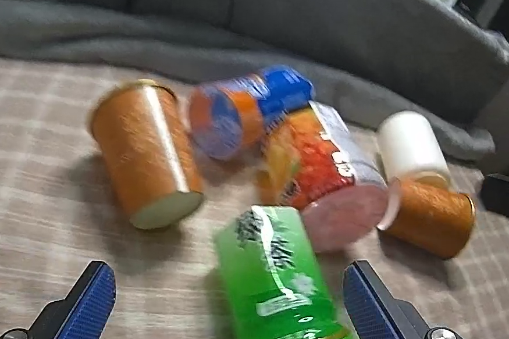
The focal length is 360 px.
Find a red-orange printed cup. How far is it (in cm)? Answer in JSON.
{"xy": [323, 173], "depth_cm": 23.1}
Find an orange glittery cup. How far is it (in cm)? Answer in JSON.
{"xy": [146, 155], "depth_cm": 21.3}
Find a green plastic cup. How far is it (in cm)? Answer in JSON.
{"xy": [285, 307], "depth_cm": 16.7}
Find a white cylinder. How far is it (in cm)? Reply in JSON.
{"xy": [411, 141], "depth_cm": 34.8}
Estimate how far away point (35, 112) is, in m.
0.273
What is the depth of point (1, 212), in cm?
20.0
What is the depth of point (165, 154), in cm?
21.5
